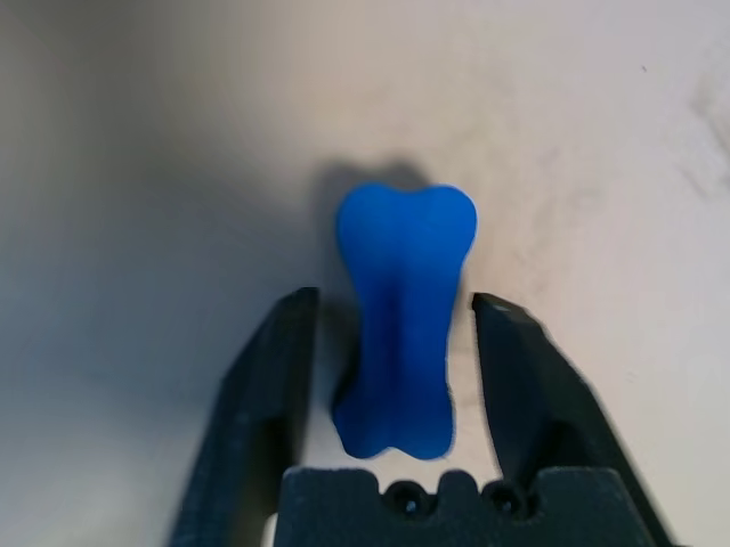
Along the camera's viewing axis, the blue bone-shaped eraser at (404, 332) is 10.9 cm out.
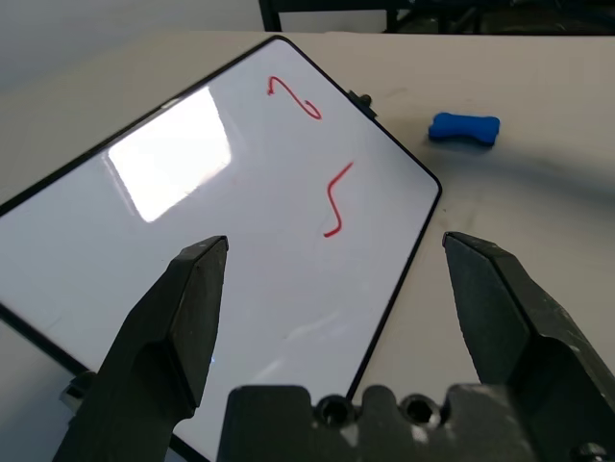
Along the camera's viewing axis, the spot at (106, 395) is 6.6 cm out.
